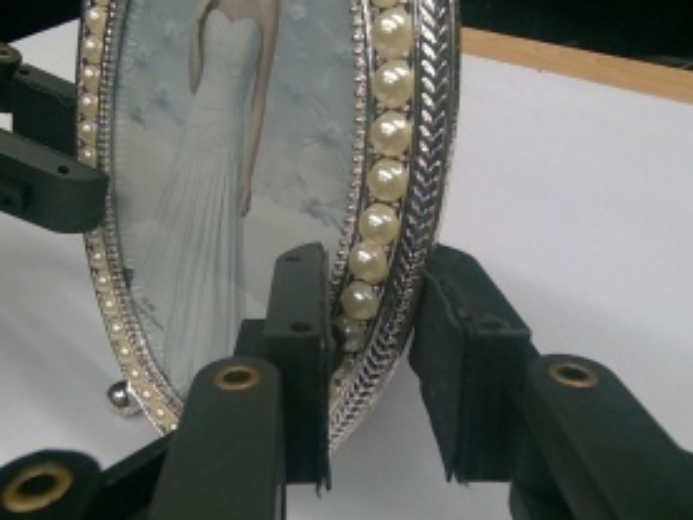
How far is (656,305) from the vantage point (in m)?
0.212

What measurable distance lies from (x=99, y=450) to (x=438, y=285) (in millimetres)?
140

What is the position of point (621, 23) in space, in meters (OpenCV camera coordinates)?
(0.730, -0.629, 1.470)

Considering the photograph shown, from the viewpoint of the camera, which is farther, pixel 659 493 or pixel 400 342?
pixel 400 342

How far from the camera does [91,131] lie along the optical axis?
6.54 inches

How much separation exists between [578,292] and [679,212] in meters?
0.077

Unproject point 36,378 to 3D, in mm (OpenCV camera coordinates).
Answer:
(-114, 43, 195)

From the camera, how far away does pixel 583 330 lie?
0.204m

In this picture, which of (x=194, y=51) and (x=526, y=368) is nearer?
(x=526, y=368)

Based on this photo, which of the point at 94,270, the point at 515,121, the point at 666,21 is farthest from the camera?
the point at 666,21

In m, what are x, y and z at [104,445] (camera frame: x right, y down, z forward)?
(-0.079, 0.061, 0.174)

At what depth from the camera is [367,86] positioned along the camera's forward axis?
0.087 metres

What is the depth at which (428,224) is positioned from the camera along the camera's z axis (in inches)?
3.49

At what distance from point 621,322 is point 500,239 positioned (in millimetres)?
59

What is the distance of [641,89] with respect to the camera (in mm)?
363

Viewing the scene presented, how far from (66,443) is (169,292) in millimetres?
65

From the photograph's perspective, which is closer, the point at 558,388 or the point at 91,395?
the point at 558,388

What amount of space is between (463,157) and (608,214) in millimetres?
78

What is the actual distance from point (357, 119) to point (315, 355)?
4.0 centimetres

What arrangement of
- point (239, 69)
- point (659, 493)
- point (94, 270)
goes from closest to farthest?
point (659, 493)
point (239, 69)
point (94, 270)

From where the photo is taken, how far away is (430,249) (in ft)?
0.297

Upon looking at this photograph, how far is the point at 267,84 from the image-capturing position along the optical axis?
11.7 centimetres

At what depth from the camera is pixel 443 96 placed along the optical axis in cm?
8.5
